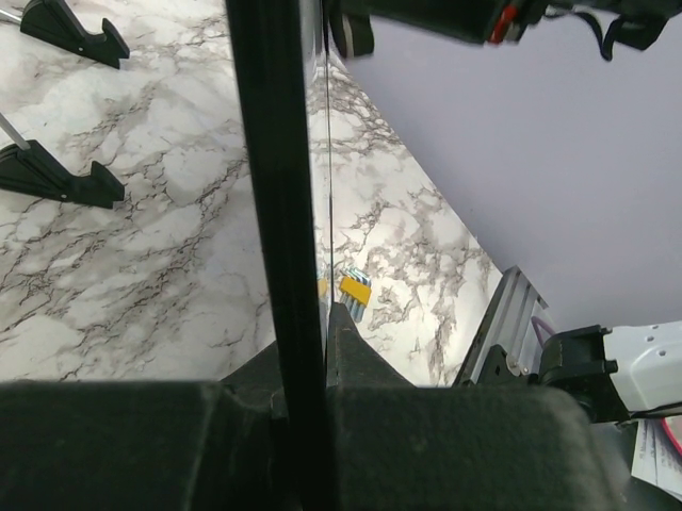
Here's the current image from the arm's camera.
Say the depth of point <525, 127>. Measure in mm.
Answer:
598 millimetres
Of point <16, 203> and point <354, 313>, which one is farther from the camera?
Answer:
Point <354, 313>
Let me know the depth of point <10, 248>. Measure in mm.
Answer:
248 millimetres
